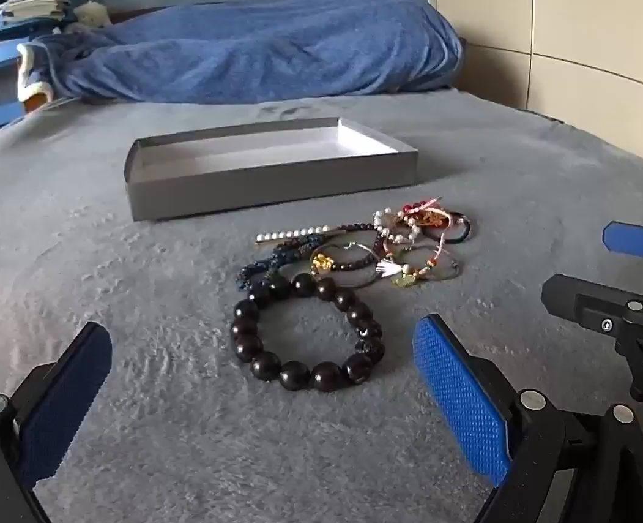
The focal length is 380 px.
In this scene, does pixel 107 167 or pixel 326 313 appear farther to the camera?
pixel 107 167

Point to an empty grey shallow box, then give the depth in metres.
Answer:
(270, 182), 0.325 metres

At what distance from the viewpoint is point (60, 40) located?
825 millimetres

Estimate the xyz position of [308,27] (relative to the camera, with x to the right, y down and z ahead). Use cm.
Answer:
(-2.1, -72.5, 102.0)

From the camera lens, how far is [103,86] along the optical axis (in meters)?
0.837

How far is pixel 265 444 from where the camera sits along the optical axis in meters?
0.142

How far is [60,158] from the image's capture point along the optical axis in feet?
1.521

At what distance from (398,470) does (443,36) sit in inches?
48.30

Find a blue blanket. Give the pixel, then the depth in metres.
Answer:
(264, 47), 0.950 metres

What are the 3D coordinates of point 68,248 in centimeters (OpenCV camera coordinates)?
(-20.5, -0.6, 25.8)

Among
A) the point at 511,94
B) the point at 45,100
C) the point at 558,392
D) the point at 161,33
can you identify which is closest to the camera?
the point at 558,392

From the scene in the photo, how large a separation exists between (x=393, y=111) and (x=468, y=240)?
22.33 inches

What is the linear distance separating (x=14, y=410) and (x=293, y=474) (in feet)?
0.342

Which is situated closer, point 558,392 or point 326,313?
point 558,392

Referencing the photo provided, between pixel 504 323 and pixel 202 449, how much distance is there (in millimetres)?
177

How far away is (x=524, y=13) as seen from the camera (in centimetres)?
120.8

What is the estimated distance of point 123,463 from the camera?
123mm

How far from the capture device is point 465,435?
3.17 inches

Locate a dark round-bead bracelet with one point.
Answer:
(305, 333)

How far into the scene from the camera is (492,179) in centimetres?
42.4
